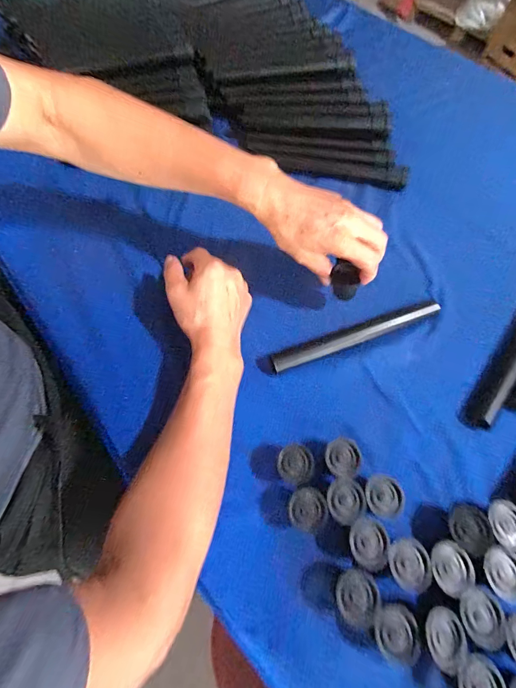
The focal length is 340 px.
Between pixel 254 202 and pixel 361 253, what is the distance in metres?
0.119

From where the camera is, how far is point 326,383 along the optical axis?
0.391 meters

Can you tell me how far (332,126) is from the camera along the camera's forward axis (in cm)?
54.2

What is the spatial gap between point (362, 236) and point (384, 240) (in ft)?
0.097

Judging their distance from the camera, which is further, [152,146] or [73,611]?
[152,146]

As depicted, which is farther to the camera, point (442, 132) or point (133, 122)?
point (442, 132)

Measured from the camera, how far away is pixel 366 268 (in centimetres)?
34.3

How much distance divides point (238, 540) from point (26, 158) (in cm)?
56.5

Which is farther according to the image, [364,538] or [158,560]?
[364,538]

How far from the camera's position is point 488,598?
0.289 metres

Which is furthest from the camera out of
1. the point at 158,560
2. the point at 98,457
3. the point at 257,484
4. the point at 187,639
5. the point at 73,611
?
the point at 187,639

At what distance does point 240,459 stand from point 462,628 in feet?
0.739

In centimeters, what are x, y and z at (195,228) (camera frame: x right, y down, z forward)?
(-8.9, -17.5, 50.1)

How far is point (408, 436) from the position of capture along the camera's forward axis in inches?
14.68

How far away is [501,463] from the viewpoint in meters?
0.350

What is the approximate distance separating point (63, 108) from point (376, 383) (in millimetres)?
419

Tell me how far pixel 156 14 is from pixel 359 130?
1.675 feet

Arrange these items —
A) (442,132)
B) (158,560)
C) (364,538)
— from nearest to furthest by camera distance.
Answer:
(158,560) < (364,538) < (442,132)

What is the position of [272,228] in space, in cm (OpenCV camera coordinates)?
(1.7, -12.2, 34.3)

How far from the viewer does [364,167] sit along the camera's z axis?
52.3 cm

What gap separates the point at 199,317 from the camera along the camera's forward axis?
36.4cm

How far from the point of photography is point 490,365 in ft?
1.318

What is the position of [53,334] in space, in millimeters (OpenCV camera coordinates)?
(-277, -18, 493)
